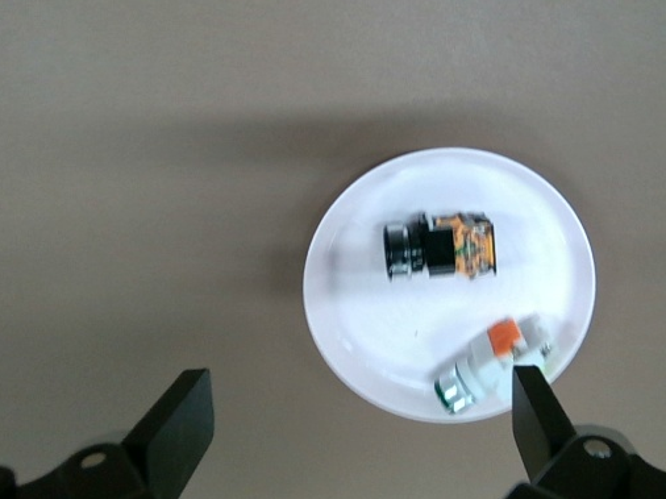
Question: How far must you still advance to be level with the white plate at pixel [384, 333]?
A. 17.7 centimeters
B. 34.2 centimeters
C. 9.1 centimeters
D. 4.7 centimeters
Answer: A.

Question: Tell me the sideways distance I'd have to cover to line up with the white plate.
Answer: 0.6 centimeters right.

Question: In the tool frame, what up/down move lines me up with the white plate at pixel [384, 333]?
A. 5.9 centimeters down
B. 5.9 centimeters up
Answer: A.

